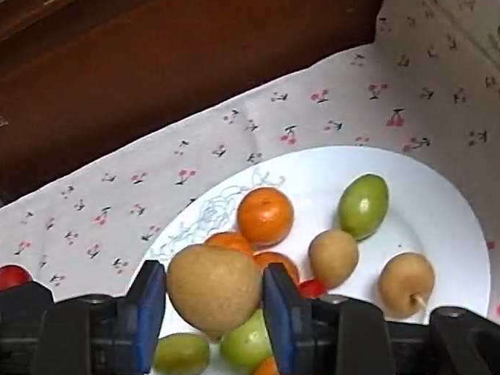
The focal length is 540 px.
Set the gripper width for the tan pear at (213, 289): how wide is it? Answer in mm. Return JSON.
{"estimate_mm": 26}
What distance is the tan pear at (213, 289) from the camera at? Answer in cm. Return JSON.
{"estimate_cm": 14}
